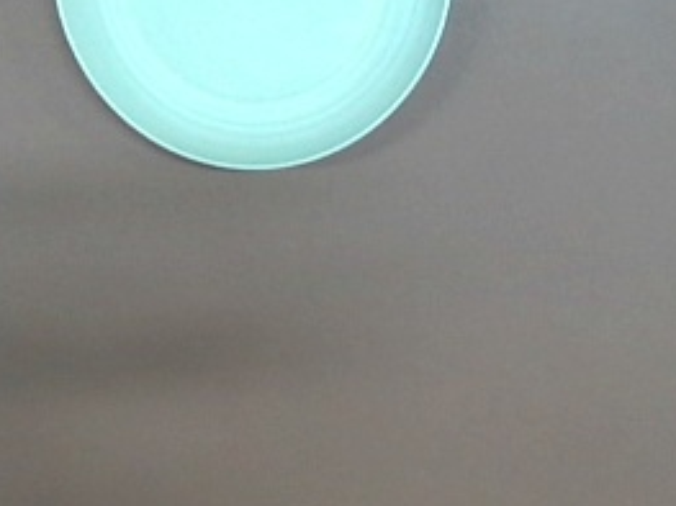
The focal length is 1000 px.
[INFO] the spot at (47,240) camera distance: 24.3 inches
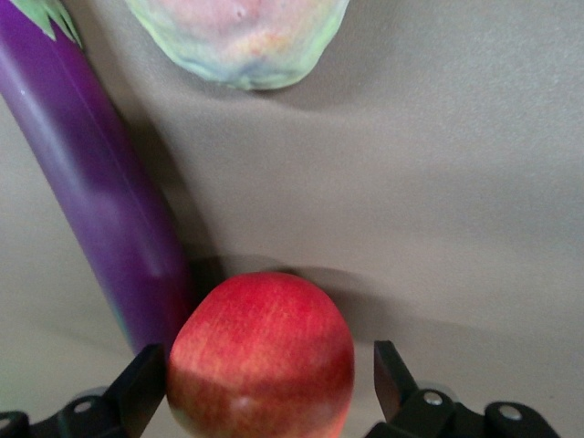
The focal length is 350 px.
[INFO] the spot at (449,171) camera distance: 5.9 inches
